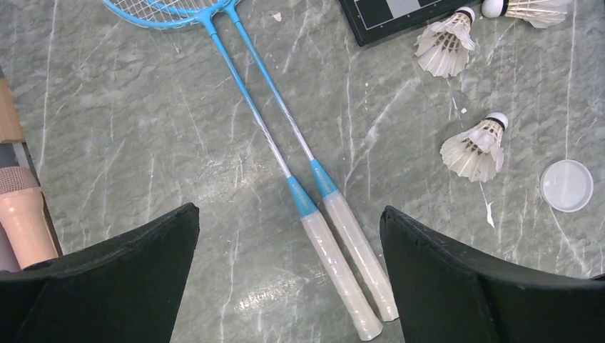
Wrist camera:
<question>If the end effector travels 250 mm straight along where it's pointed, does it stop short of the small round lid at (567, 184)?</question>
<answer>No.</answer>
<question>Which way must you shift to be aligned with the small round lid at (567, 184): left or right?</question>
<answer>Right.</answer>
